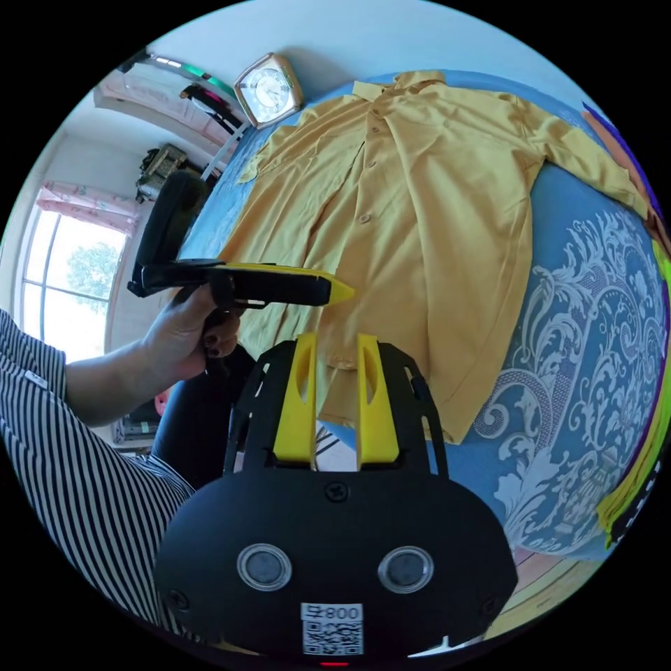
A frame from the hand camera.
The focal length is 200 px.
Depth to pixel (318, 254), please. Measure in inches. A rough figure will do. Close to 10 in.
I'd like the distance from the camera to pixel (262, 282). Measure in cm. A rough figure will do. Somewhere near 13 cm.
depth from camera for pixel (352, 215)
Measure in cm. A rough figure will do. Looks like 24 cm.
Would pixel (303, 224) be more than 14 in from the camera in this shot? nope
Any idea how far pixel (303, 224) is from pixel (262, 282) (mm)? Best guess: 217 mm.
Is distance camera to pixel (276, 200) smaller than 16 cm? nope
